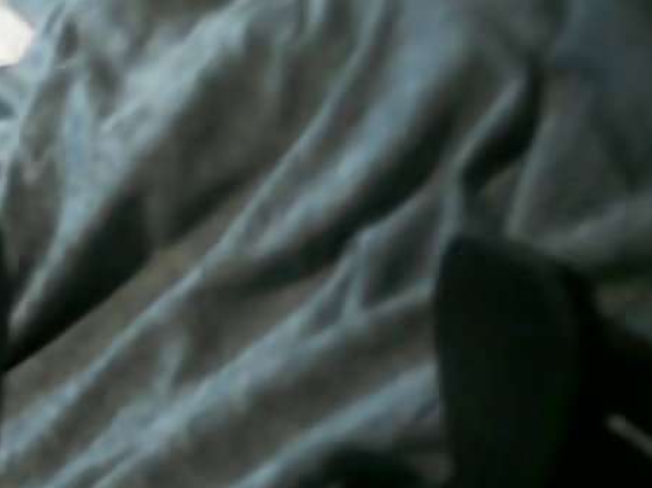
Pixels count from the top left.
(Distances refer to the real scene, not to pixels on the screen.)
Say how far pixel [620, 246] is from pixel [266, 290]. No need to be exact.
That's roughly 10 cm.

How far from the camera would you say pixel [169, 450] is? No need to be exact.
That's 22 cm.

How far is pixel [627, 137] from me, looking through this camera? No need to be exact.
It's about 21 cm away.

What's the z-distance of pixel [130, 142] from the camera? No need to be exact.
About 29 cm.

Roughly how far is pixel [307, 89] from pixel [130, 142] in the actual scene? No need to be exact.
The distance is about 7 cm.

